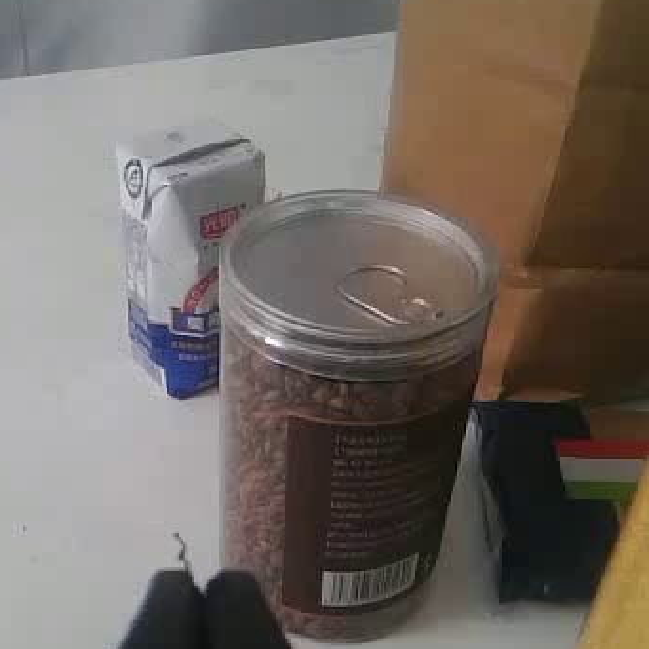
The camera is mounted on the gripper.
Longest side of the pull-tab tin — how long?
138 millimetres
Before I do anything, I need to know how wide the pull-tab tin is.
67 millimetres
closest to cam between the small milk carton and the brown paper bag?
The brown paper bag
